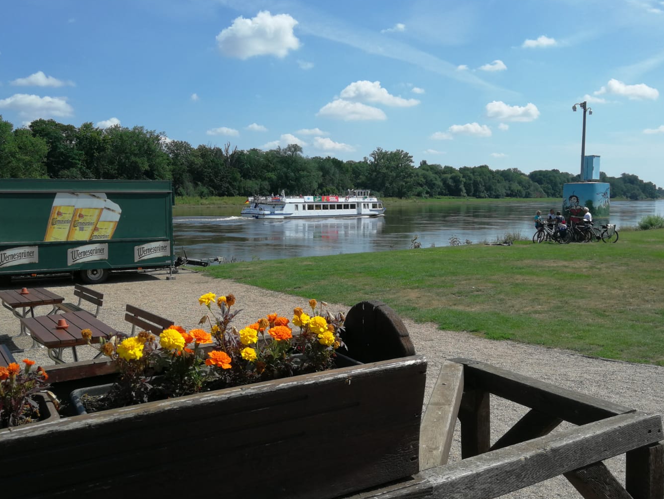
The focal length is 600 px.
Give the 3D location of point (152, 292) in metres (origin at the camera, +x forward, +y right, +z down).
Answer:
(11.78, -3.53, 0.85)

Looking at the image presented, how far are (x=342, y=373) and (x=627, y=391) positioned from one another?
4.56 meters

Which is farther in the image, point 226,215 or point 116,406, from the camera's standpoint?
point 226,215

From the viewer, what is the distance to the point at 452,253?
59.9ft

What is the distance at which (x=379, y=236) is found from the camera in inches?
1414

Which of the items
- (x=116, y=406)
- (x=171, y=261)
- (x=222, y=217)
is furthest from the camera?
(x=222, y=217)

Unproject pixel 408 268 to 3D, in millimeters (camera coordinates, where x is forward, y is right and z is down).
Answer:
(14478, 1851, 452)

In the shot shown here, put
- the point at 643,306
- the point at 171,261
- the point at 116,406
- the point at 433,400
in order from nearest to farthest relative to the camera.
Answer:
the point at 116,406, the point at 433,400, the point at 643,306, the point at 171,261

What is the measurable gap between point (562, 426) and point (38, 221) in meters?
11.3

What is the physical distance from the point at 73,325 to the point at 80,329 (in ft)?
1.05

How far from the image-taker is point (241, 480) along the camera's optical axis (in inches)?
53.9

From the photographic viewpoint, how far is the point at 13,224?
478 inches

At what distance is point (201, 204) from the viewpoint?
78.8 m

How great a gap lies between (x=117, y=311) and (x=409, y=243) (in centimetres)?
2186

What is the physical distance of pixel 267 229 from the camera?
4222cm

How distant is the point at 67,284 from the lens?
13.4m

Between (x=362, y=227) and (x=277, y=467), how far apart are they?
44385 millimetres

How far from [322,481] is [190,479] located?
1.15 ft

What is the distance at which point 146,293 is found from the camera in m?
11.6

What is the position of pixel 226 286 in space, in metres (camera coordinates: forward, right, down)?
(12.43, -2.20, 0.77)

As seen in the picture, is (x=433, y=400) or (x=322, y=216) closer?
(x=433, y=400)

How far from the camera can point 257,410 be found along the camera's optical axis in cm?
137

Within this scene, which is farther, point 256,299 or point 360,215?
point 360,215
